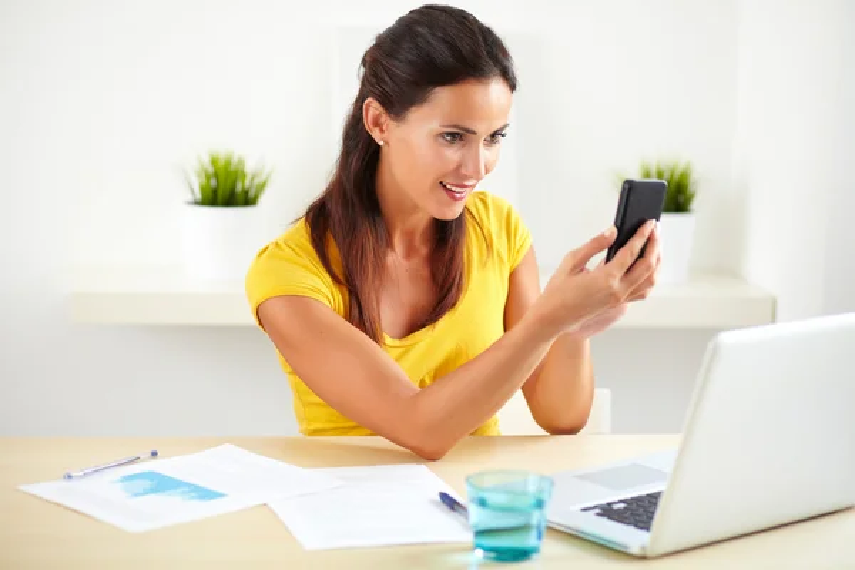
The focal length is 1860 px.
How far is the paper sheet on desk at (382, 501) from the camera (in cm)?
194.0
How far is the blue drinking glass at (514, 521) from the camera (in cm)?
179.6
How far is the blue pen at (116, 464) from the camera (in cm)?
212.1
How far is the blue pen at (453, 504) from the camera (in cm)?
193.9
